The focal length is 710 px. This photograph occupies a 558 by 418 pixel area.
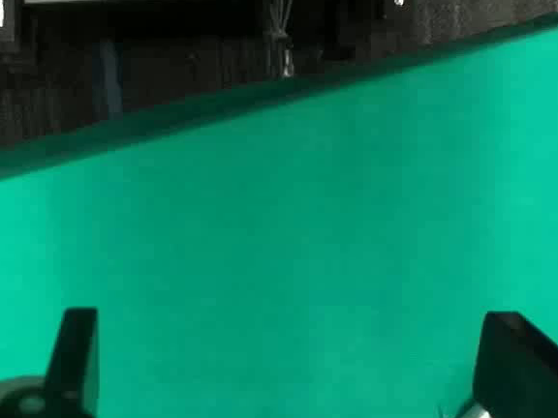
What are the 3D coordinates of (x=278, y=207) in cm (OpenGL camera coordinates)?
(-0.1, 0.1, -42.3)

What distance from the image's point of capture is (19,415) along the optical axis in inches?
4.10

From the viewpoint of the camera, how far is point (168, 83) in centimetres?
130.7

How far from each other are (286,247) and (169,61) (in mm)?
945

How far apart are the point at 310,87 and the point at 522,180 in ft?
0.464

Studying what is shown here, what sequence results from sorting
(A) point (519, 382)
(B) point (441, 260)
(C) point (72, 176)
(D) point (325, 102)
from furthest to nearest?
(B) point (441, 260)
(D) point (325, 102)
(C) point (72, 176)
(A) point (519, 382)

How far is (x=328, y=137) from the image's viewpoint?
427mm

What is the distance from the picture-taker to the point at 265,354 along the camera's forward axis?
1.409ft

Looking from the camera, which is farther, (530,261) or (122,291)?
(530,261)

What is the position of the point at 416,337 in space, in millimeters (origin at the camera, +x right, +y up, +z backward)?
(82, -79, -453)

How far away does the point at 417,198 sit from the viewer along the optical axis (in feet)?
1.461

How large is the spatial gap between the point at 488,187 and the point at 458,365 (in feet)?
0.365

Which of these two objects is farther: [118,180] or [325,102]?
[325,102]

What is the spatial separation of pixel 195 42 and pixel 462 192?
0.940 meters

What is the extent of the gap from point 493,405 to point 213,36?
1.215m

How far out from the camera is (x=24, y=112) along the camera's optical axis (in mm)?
1252

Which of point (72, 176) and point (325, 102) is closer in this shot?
point (72, 176)

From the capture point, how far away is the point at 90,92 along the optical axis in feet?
4.194

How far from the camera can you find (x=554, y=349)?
0.481 ft

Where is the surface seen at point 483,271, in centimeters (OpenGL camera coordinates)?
(12.3, -3.9, -46.1)

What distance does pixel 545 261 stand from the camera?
0.471 metres

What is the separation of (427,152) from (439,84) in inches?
1.56

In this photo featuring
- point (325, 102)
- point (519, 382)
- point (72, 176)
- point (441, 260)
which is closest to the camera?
point (519, 382)
